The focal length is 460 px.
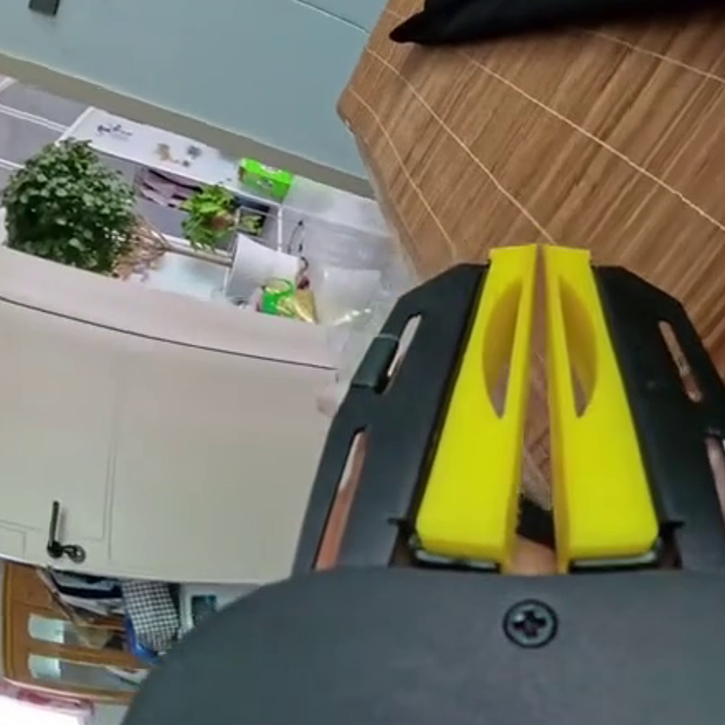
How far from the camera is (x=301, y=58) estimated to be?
1.79 meters

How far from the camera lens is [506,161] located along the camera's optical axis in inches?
19.70

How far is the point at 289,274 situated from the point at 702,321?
4.02 meters

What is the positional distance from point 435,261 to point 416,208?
121 millimetres

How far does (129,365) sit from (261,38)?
6.255 feet

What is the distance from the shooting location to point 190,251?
4.22 m

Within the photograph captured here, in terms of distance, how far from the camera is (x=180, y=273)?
13.876ft

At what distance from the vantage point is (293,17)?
1639 millimetres

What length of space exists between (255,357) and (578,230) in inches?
114.72

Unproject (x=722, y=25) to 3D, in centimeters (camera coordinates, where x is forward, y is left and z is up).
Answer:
(23.2, -28.0, 27.7)

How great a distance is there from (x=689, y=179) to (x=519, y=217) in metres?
0.21

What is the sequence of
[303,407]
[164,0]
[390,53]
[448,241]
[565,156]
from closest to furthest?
1. [565,156]
2. [448,241]
3. [390,53]
4. [164,0]
5. [303,407]

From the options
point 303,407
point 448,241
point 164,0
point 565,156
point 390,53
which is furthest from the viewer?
point 303,407

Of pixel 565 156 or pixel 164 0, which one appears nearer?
pixel 565 156

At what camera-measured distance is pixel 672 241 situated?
11.57 inches

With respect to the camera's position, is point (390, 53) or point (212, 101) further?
point (212, 101)

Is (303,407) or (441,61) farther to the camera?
(303,407)

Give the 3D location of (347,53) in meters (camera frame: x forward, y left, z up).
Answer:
(1.795, 0.153, 1.319)

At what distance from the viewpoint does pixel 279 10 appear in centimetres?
160.8

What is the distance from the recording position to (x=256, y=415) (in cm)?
291.9

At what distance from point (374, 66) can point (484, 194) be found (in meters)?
0.62

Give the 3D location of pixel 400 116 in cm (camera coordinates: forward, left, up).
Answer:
(78.2, -4.8, 44.4)

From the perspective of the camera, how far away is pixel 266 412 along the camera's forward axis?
2960 mm
